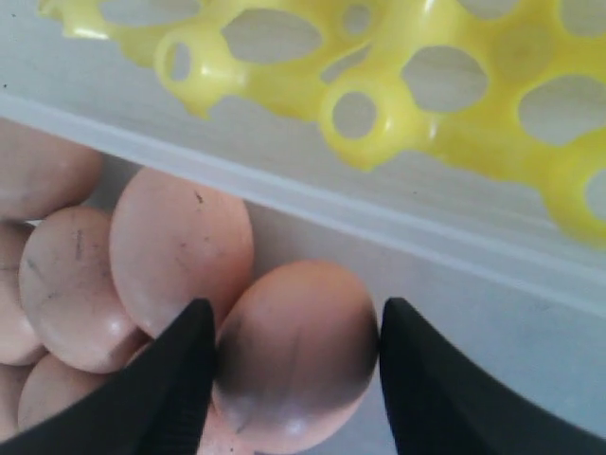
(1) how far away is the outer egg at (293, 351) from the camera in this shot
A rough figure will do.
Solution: Its depth is about 108 millimetres.
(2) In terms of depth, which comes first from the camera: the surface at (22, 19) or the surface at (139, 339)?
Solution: Going with the surface at (139, 339).
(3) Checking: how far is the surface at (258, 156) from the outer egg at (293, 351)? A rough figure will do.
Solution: Somewhere around 77 millimetres.
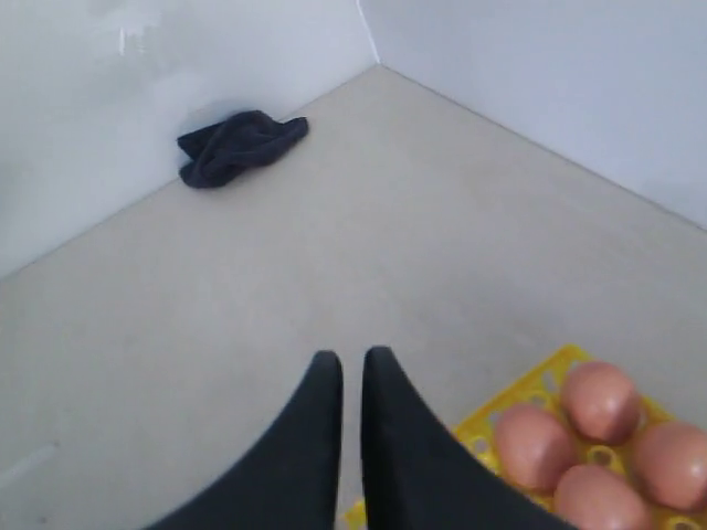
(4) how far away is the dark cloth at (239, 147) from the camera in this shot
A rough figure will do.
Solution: Its depth is about 801 millimetres.
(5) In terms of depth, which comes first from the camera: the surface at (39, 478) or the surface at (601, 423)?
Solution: Going with the surface at (601, 423).
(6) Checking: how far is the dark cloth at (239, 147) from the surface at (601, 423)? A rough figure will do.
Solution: Somewhere around 628 millimetres.
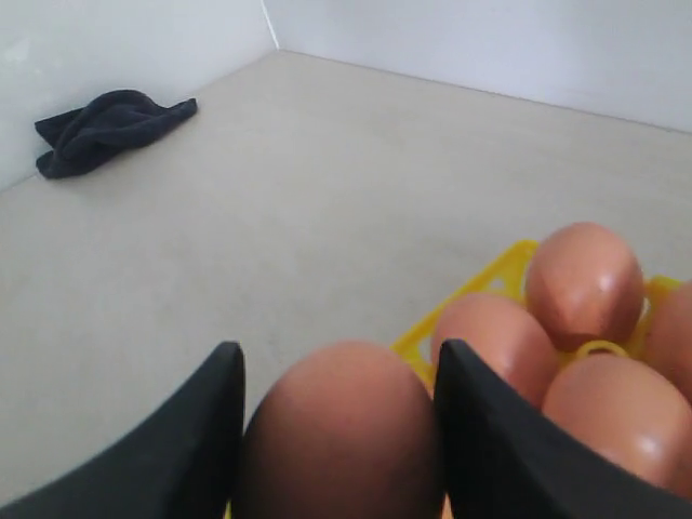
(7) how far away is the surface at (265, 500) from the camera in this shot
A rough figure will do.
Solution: Its depth is about 91 millimetres.
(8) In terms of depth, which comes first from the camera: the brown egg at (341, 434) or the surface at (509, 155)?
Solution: Going with the brown egg at (341, 434).
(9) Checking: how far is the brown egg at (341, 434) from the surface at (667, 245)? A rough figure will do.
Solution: Somewhere around 262 millimetres.
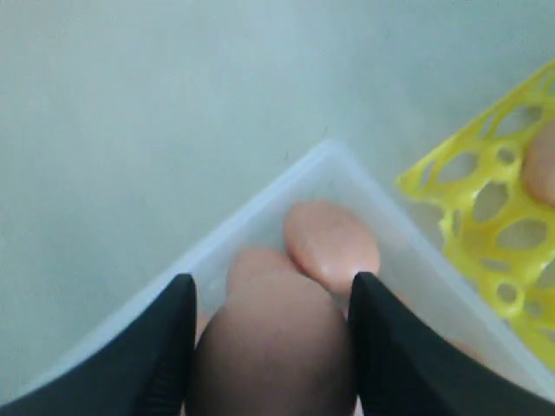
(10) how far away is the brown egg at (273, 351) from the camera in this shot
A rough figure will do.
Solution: Its depth is about 92 millimetres.
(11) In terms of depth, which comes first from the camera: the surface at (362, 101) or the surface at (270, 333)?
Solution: Going with the surface at (270, 333).
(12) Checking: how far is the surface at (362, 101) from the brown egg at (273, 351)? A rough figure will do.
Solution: Somewhere around 228 millimetres.
